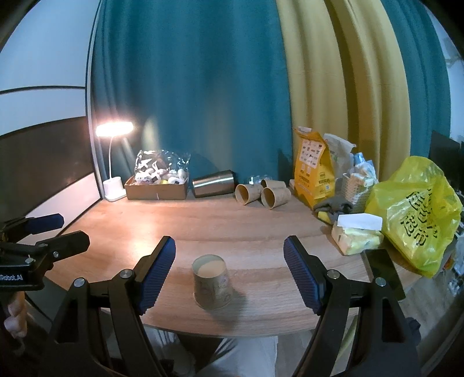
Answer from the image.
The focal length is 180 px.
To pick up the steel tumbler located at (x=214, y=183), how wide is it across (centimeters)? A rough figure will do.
8 cm
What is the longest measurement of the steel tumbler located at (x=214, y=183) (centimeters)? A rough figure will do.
17 cm
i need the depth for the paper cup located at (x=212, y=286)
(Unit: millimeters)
241 mm
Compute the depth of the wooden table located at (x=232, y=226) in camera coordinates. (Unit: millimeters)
499 mm
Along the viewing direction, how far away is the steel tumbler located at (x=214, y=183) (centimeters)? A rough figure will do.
66 cm
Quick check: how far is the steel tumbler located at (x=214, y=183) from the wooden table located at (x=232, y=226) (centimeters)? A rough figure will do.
22 cm
